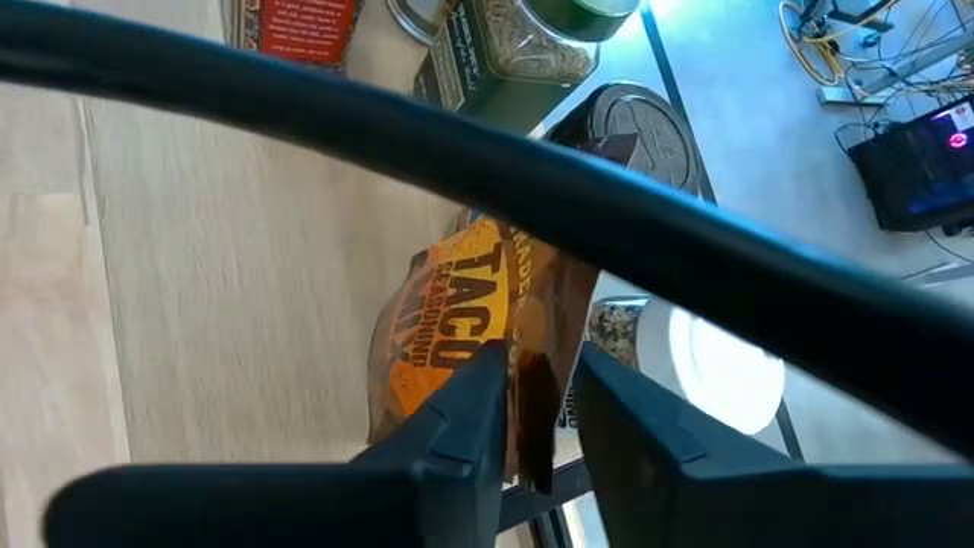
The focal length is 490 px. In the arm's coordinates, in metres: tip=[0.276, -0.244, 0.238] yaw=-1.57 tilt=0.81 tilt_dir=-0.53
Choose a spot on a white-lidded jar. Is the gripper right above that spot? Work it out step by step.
White-lidded jar: at (716, 366)
Where the gripper would land: (399, 393)
Error right in the picture ≈ 0.052 m
Error up in the picture ≈ 0.001 m
Picture right, in the arm's axes = (cos(yaw), sin(yaw)) = (cos(-1.57), sin(-1.57)) = (0.001, -1.000)
Picture up, in the arm's axes = (-sin(yaw), cos(yaw)) = (1.000, 0.001)
Move = error right · picture right + error up · picture up = 0.052 · (0.001, -1.000) + 0.001 · (1.000, 0.001) = (0.001, -0.052) m
Target = tip + move = (0.276, -0.244) + (0.001, -0.052) = (0.277, -0.296) m
Distance to move = √(0.001² + (-0.052)²) = 0.052 m
Lined up (within 0.02 m)? 0.052 ≥ 0.02, so no
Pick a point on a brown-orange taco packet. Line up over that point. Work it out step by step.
Brown-orange taco packet: at (449, 311)
Where the gripper would land: (399, 393)
Error right in the picture ≈ -0.013 m (as if seen from straight overhead; perspective puts the point's pixel right of the landing spot)
Error up in the picture ≈ 0.014 m
Picture right, in the arm's axes = (cos(yaw), sin(yaw)) = (cos(-1.57), sin(-1.57)) = (0.001, -1.000)
Picture up, in the arm's axes = (-sin(yaw), cos(yaw)) = (1.000, 0.001)
Move = error right · picture right + error up · picture up = -0.013 · (0.001, -1.000) + 0.014 · (1.000, 0.001) = (0.014, 0.013) m
Target = tip + move = (0.276, -0.244) + (0.014, 0.013) = (0.290, -0.231) m
Distance to move = √(0.014² + 0.013²) = 0.019 m
Lined up already (within 0.02 m)? 0.019 < 0.02, so yes
